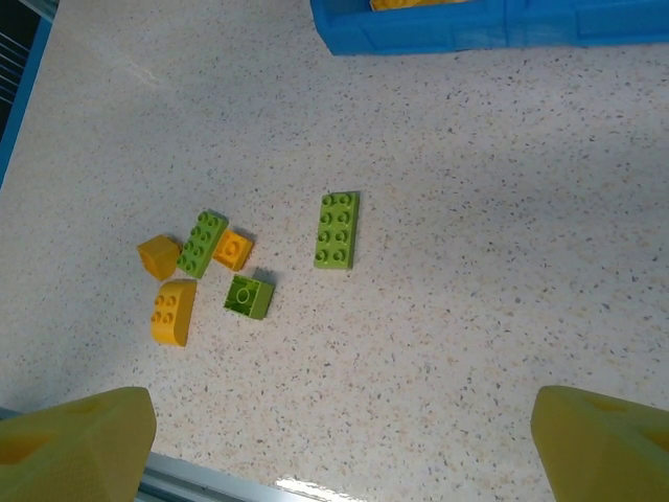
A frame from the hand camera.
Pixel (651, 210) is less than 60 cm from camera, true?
Yep.
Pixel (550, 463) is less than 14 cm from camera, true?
Yep.
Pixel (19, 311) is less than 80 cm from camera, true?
Yep.
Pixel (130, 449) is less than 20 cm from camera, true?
Yep.
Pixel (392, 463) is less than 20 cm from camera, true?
Nope.
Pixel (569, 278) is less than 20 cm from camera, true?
Nope.
